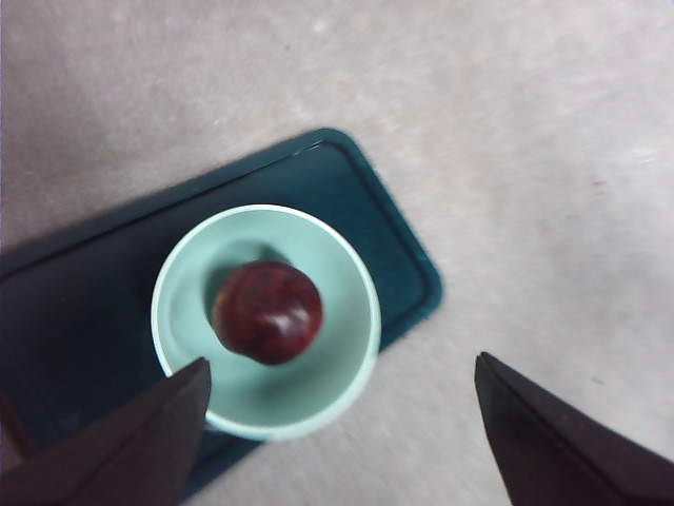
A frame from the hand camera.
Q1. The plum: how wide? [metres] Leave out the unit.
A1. 0.061

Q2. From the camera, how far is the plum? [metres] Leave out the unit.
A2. 0.259

